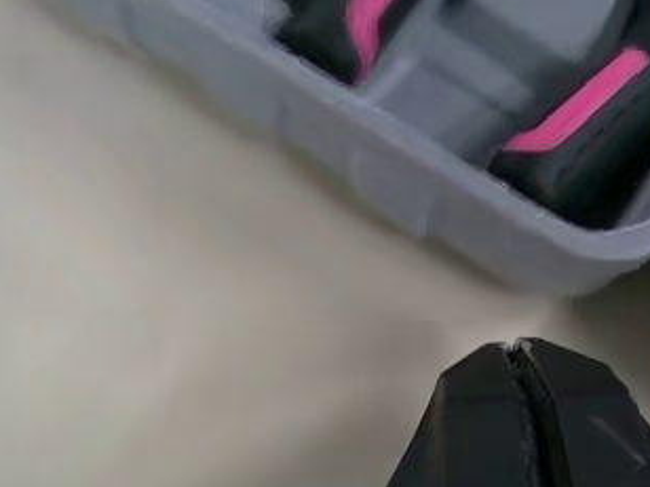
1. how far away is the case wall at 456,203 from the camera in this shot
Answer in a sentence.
The camera sees the case wall at 456,203 at a depth of 0.109m.
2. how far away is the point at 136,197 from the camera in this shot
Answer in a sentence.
The camera sees the point at 136,197 at a depth of 0.118m.
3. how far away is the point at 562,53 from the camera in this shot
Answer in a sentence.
The camera sees the point at 562,53 at a depth of 0.127m.
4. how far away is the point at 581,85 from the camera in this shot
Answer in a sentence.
The camera sees the point at 581,85 at a depth of 0.117m.
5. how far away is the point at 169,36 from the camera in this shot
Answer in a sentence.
The camera sees the point at 169,36 at a depth of 0.122m.
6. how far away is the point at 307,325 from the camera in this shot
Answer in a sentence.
The camera sees the point at 307,325 at a depth of 0.110m.
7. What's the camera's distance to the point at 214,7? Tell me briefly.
The camera depth at the point at 214,7 is 0.117m.
